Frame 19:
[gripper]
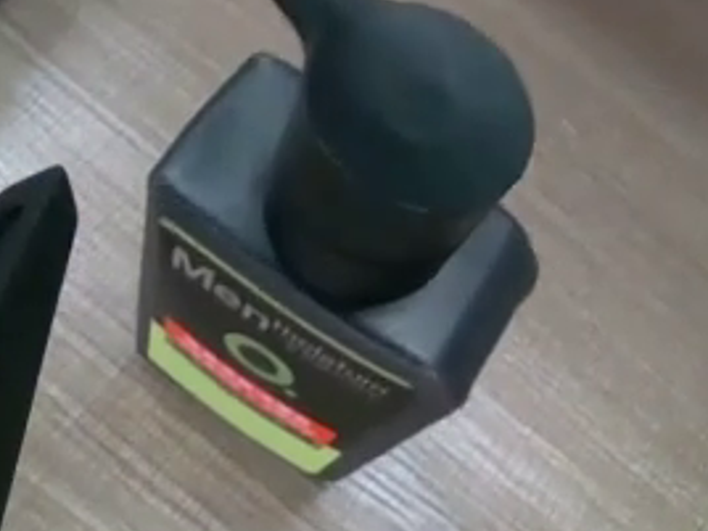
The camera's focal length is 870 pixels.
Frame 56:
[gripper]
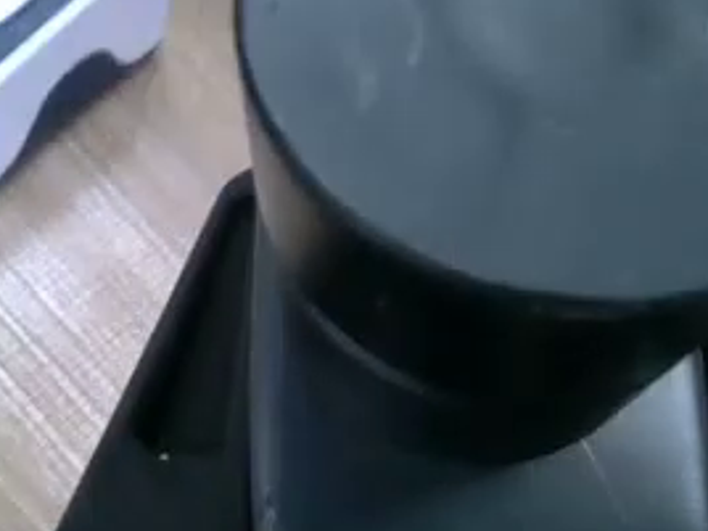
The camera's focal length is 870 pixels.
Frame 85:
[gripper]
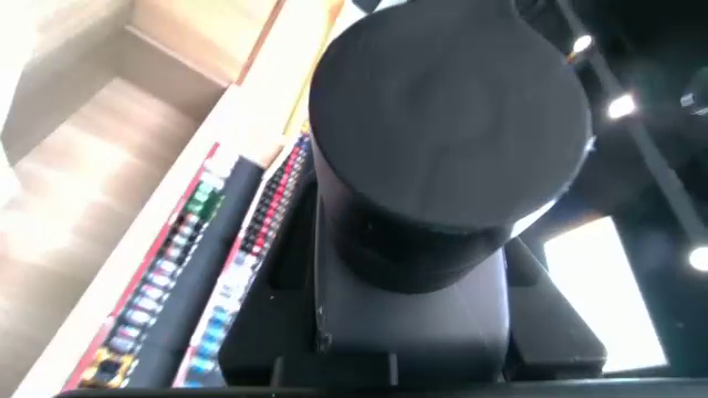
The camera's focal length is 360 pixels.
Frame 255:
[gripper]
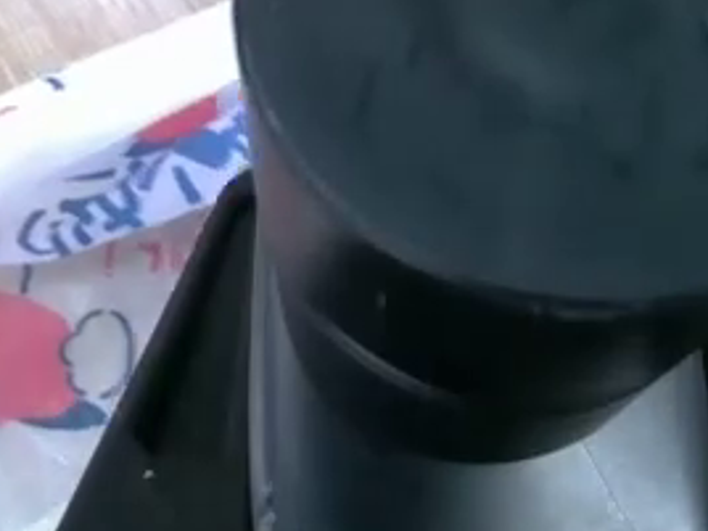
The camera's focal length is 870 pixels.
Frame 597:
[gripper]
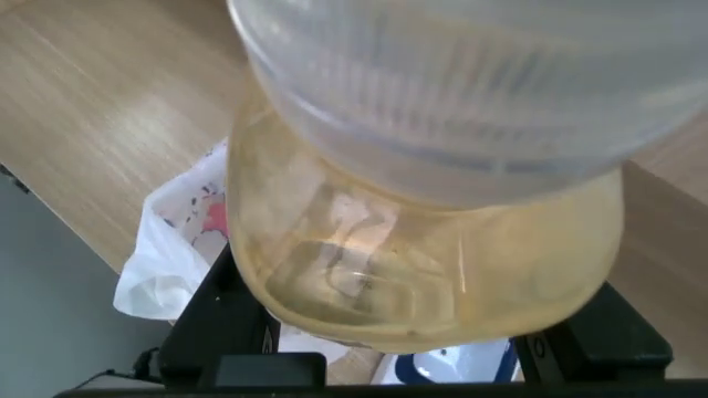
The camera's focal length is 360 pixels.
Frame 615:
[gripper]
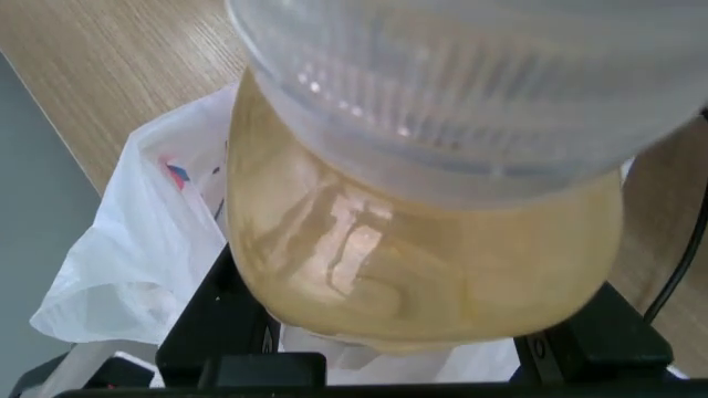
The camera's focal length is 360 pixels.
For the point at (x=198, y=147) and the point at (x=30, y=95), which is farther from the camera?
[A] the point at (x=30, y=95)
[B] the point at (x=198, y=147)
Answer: [A] the point at (x=30, y=95)
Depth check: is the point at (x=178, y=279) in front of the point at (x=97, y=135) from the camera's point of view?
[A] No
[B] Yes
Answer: [B] Yes
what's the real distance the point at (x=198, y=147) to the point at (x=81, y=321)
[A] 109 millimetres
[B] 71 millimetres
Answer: [A] 109 millimetres
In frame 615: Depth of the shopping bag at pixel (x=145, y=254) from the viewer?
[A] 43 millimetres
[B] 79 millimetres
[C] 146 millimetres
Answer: [C] 146 millimetres
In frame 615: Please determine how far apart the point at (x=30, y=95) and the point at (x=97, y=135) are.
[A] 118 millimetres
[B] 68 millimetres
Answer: [B] 68 millimetres
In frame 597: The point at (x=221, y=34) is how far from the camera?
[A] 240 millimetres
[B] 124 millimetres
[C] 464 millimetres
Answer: [C] 464 millimetres
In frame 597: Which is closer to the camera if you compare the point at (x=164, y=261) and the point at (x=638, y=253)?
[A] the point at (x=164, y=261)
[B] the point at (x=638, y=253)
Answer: [A] the point at (x=164, y=261)
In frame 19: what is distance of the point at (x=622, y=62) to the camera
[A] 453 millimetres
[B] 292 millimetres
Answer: [B] 292 millimetres
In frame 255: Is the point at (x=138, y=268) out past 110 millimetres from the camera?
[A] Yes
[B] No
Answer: [A] Yes
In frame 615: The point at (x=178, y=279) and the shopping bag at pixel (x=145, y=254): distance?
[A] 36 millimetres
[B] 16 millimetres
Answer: [B] 16 millimetres
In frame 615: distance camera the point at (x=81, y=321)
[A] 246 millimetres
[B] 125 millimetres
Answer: [B] 125 millimetres
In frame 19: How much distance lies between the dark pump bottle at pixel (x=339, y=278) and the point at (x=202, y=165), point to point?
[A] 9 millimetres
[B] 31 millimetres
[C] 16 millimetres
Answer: [B] 31 millimetres
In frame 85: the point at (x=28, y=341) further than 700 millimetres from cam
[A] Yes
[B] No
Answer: [B] No
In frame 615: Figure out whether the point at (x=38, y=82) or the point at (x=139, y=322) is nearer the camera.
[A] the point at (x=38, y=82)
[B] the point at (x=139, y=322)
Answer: [B] the point at (x=139, y=322)
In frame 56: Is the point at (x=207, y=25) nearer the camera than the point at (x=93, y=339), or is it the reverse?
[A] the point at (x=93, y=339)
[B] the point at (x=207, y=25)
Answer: [A] the point at (x=93, y=339)
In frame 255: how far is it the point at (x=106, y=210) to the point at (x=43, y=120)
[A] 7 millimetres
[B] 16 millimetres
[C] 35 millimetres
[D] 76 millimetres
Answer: [C] 35 millimetres
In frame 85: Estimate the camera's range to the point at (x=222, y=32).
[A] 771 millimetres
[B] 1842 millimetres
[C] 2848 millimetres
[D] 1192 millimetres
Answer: [A] 771 millimetres
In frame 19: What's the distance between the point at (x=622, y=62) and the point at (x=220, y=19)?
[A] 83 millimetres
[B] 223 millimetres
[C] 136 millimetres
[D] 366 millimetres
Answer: [C] 136 millimetres
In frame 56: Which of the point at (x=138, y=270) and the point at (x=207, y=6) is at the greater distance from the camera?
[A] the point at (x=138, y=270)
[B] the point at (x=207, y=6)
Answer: [B] the point at (x=207, y=6)
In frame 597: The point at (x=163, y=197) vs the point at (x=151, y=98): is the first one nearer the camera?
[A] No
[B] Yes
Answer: [B] Yes
